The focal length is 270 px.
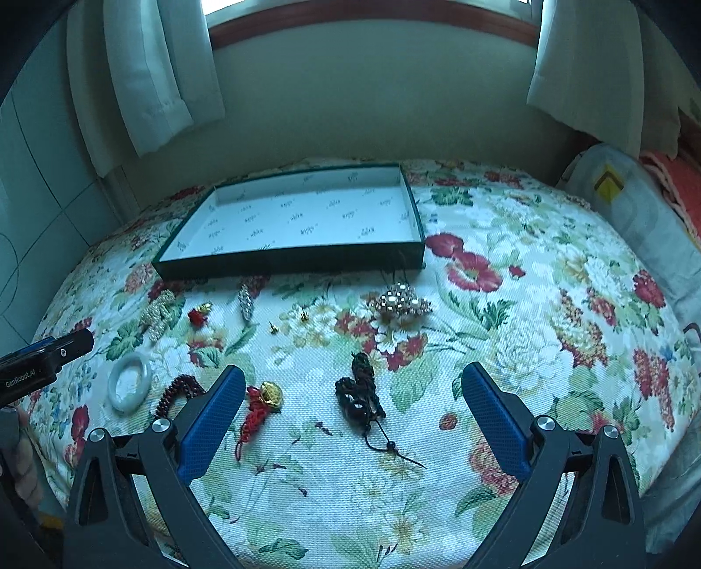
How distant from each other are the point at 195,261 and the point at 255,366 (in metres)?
0.152

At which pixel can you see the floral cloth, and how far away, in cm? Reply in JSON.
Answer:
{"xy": [548, 307], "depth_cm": 22.2}

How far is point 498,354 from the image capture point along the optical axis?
0.647 ft

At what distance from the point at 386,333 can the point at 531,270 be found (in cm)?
18.8

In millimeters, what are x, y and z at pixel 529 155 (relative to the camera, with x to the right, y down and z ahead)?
(484, -381, 553)

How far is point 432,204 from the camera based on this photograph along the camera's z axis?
0.361 metres

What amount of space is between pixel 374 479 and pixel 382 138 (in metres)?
0.651

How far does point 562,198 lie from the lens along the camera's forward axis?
0.377m

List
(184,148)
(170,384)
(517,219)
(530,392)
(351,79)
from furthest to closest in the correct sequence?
(184,148), (351,79), (517,219), (170,384), (530,392)

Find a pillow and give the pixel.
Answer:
[627,206]

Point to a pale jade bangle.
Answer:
(130, 383)

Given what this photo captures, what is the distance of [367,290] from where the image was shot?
0.258 meters

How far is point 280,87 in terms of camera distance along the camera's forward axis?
46.4 centimetres

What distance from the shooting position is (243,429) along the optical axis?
0.162 metres

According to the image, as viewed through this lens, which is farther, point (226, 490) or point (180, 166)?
point (180, 166)

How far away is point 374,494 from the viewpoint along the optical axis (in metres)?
0.137

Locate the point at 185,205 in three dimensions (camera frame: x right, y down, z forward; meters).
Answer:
(-0.385, -0.200, 0.506)

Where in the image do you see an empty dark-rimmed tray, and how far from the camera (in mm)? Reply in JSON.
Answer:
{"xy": [289, 263], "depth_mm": 272}

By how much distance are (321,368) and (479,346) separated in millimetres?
131

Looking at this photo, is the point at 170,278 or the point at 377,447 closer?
the point at 377,447

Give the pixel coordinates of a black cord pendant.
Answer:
(362,392)

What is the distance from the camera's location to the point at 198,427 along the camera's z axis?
7.1cm
